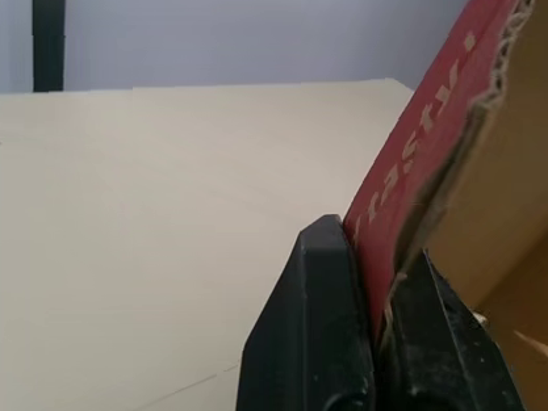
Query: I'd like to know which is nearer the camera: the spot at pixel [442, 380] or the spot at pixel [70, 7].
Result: the spot at pixel [442, 380]
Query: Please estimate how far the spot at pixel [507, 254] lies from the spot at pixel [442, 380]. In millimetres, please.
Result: 224 mm
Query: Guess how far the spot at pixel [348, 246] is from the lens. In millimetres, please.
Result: 78 mm
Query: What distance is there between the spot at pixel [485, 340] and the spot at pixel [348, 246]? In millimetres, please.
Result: 23 mm
